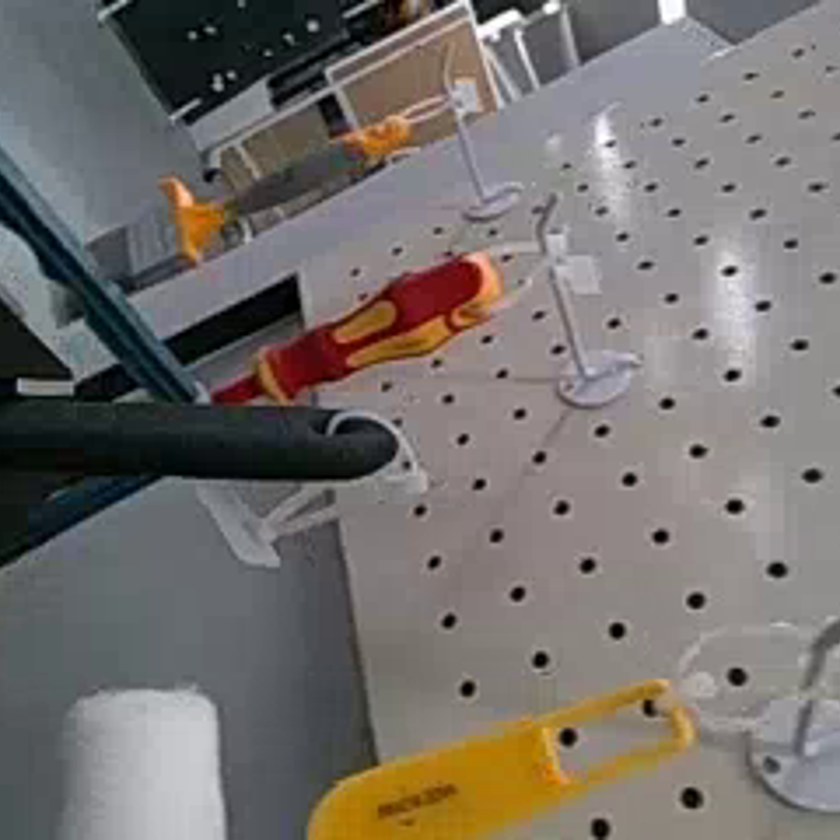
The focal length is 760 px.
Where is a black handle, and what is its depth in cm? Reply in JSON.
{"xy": [47, 435], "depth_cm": 12.6}
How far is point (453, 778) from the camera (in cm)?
17.6
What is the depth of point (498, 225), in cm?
45.1
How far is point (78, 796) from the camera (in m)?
0.18
